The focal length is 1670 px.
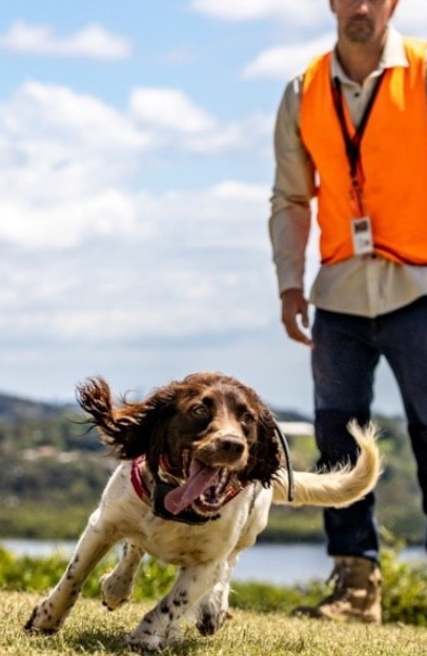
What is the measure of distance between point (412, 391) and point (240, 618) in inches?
65.7

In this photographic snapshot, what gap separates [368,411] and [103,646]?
3782mm

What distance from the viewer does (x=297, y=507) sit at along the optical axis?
807 cm

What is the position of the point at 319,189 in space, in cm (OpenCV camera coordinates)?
(63, -83, 997)

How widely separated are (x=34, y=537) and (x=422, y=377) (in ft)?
195

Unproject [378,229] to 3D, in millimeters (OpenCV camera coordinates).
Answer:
(938, -561, 9491)

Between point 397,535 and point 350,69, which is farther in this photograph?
point 397,535

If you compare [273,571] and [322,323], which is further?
[273,571]

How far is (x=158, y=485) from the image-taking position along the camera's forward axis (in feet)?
21.9

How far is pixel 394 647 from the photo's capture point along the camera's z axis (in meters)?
7.48

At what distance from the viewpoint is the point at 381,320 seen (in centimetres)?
949

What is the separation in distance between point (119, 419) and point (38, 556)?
22.6 ft

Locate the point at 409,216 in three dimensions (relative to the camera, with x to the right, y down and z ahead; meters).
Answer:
(1.11, -0.64, 9.46)

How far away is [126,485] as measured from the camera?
685cm

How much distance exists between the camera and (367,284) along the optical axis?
9.44m

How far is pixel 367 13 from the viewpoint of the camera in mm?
9249

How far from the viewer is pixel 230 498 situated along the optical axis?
22.1 feet

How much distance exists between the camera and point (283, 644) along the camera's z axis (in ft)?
23.3

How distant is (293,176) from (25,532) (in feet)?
199

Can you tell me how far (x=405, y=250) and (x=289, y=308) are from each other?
35.7 inches

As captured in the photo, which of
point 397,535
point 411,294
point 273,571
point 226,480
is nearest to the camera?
point 226,480

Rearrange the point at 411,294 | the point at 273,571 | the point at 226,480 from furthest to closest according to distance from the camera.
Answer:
the point at 273,571 → the point at 411,294 → the point at 226,480
